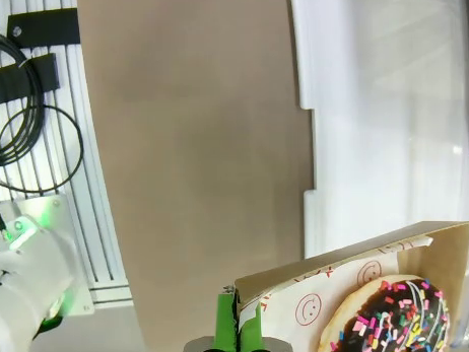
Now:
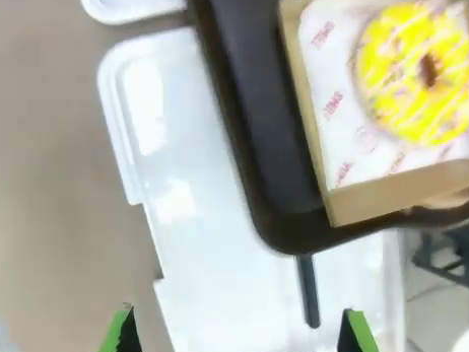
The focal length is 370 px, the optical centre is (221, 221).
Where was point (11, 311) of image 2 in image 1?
[129, 213]
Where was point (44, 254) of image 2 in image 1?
[188, 149]
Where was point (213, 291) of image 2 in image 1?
[350, 211]
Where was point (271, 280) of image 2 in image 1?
[399, 208]
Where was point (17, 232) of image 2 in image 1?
[162, 122]
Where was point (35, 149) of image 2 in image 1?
[203, 37]
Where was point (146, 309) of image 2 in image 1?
[282, 222]
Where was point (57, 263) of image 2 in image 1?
[201, 161]
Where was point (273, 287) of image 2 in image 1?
[399, 215]
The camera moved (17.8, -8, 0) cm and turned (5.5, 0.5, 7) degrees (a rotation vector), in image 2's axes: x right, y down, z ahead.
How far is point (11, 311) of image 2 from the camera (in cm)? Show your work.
In image 1: (129, 213)
Lens distortion: too large to triangulate
Depth by eye ≈ 45.1 cm
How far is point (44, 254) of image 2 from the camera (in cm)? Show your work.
In image 1: (188, 149)
Lens distortion: too large to triangulate
Depth by eye ≈ 43.7 cm
